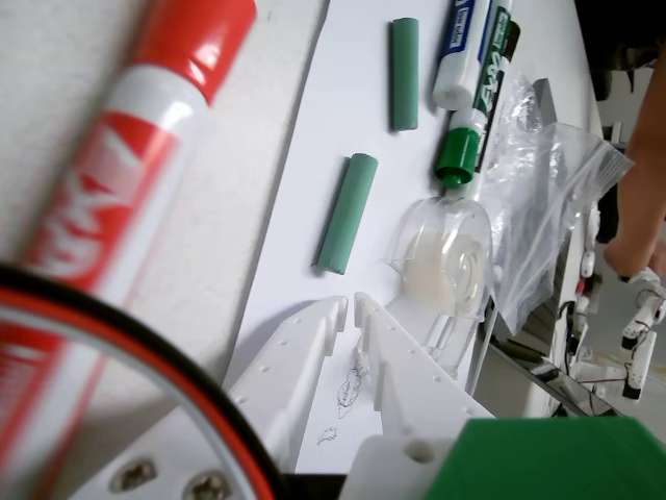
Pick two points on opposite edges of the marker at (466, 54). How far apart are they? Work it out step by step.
Actual size: about 1.7 cm
Edge pixels: (445, 50), (481, 57)
Size in the image = sqrt((481 - 445)^2 + (57 - 50)^2) = 37 px
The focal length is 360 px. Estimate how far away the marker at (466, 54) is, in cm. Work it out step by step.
Depth = focal length * actual size / size in the image = 360 * 1.7 / 37 = 16.5 cm
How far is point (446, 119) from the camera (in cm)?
18.6
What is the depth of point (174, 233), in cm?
8.6
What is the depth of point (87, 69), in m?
0.070
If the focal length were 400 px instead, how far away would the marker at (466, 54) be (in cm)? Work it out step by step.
Depth = focal length * actual size / size in the image = 400 * 1.7 / 37 = 18.4 cm
